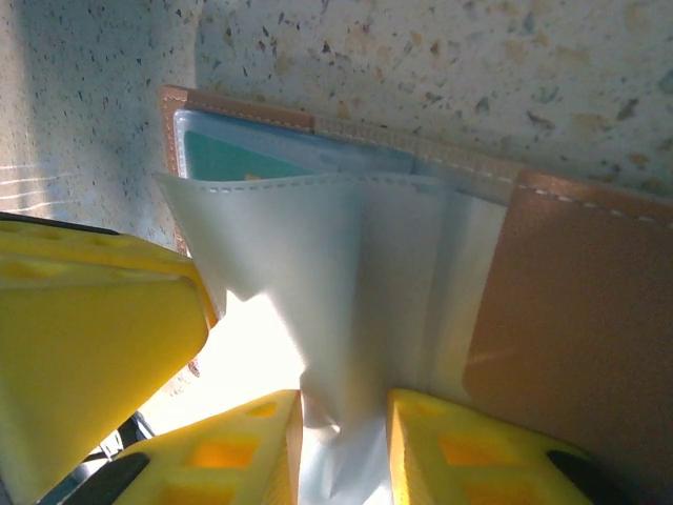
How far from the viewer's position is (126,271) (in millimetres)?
77

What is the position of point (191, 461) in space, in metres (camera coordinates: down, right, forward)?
(0.033, -0.024, 0.067)

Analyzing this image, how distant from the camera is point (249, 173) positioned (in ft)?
0.341

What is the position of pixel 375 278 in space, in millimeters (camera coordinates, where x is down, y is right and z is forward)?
(4, 7, 80)

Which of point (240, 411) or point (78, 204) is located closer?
point (240, 411)

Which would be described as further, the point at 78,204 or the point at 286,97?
the point at 78,204

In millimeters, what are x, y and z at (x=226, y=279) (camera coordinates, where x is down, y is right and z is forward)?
(5, -26, 98)

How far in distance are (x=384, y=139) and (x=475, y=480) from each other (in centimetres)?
5.8

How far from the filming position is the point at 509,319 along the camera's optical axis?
67 millimetres

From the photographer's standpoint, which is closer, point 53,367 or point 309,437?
point 53,367

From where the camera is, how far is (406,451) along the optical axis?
0.068 metres

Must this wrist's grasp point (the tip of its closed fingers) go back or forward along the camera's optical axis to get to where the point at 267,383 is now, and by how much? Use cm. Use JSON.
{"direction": "forward", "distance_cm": 2.8}

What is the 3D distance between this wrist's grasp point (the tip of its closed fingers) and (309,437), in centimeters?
1.9

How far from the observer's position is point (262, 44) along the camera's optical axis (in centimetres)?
9.2

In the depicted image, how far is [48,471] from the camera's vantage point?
6.1 cm

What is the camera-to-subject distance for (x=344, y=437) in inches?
3.83

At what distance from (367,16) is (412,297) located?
51 mm

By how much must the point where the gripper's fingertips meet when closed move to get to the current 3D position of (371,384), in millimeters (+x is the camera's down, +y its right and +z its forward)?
(-7, 6, -3)

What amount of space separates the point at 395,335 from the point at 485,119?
4.3 centimetres

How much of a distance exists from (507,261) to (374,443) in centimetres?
5.7

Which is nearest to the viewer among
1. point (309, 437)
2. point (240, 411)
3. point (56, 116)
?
point (240, 411)

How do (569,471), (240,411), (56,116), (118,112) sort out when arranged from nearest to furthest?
(569,471) → (240,411) → (118,112) → (56,116)

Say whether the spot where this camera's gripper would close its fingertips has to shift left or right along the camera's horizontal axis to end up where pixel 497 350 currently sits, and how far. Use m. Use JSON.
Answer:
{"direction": "right", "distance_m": 0.026}

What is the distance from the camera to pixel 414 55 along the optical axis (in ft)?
0.225

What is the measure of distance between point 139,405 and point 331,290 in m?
0.042

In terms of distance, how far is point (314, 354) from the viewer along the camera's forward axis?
0.313ft

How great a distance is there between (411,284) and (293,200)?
0.093ft
